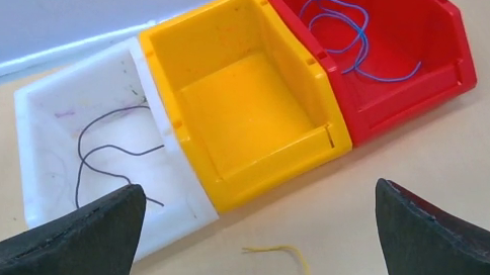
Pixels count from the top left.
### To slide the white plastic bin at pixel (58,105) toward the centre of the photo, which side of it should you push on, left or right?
left

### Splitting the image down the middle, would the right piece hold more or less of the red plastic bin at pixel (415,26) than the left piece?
more

